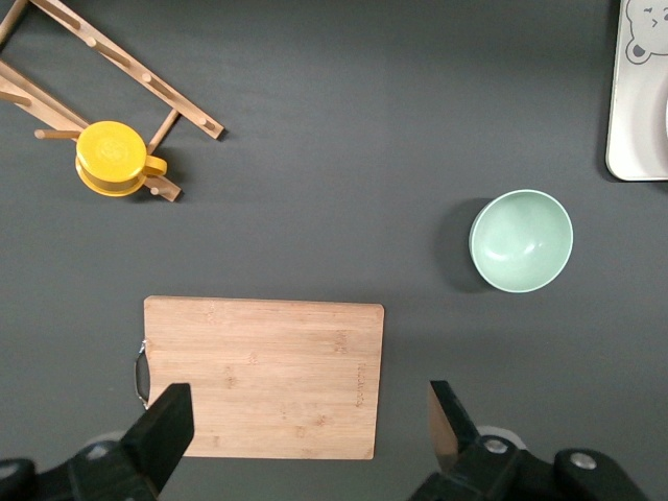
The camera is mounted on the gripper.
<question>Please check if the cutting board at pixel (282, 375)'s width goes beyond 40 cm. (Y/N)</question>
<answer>N</answer>
